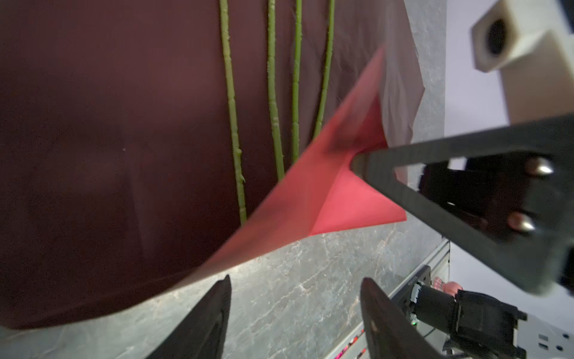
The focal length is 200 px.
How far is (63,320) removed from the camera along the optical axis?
0.099 m

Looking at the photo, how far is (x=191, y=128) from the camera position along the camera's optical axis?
13.5 cm

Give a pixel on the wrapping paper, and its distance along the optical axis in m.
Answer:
[93, 156], 0.105 m

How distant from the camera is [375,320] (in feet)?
0.253

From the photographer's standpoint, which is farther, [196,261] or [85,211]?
[196,261]

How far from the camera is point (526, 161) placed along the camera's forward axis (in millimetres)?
85

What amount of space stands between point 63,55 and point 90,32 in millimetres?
17

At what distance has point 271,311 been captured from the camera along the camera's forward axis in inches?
7.19

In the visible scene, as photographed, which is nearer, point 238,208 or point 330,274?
point 238,208

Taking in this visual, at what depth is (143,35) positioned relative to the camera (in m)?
0.116

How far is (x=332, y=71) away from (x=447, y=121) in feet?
1.654

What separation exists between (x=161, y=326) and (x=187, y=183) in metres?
0.085

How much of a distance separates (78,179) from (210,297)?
3.56 inches

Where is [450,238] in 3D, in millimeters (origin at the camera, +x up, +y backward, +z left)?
(-26, -92, -73)

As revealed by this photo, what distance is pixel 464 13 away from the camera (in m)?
0.520

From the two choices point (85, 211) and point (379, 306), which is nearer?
point (379, 306)

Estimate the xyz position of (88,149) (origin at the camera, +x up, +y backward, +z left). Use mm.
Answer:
(13, -104, 104)

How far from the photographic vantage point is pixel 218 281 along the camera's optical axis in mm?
87
